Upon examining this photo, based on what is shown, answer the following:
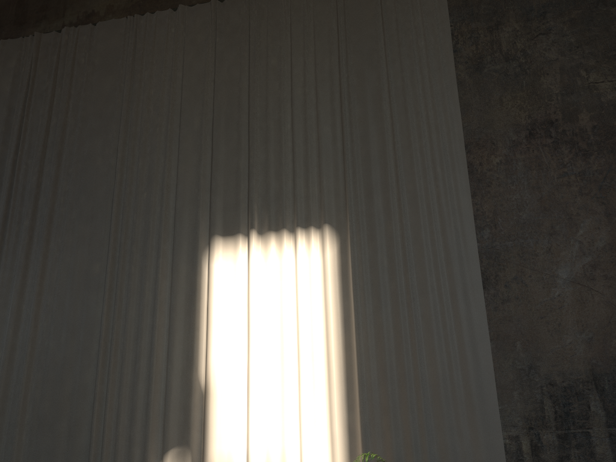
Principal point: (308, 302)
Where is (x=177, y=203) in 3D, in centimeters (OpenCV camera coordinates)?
(-191, -145, 771)

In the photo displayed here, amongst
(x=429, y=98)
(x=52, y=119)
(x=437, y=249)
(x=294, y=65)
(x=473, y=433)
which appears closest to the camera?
(x=473, y=433)

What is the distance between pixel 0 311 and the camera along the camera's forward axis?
25.6ft

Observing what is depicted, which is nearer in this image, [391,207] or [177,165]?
[391,207]

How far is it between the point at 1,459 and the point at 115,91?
19.1 ft

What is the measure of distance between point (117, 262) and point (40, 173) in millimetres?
2173

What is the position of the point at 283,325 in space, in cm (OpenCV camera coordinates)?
(-32, 30, 688)

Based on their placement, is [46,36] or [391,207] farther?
[46,36]

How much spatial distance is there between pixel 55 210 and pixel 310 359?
470 centimetres

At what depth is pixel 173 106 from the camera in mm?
8281

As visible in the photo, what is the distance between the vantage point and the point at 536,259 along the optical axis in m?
6.68

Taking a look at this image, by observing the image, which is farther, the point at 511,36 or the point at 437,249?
the point at 511,36

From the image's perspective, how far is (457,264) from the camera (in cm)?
666

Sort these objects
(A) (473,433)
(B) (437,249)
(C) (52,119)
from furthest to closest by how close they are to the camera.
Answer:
1. (C) (52,119)
2. (B) (437,249)
3. (A) (473,433)

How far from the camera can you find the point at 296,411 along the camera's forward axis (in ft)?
21.7

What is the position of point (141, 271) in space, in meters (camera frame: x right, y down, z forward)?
(-2.38, -0.45, 7.56)

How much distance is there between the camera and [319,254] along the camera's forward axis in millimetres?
7136

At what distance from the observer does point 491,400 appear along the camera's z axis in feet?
20.3

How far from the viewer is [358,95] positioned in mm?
7673

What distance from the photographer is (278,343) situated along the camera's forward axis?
270 inches

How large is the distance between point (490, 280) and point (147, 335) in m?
4.62

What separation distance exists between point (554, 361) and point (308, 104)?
16.0 feet

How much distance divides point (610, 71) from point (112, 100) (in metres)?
7.40
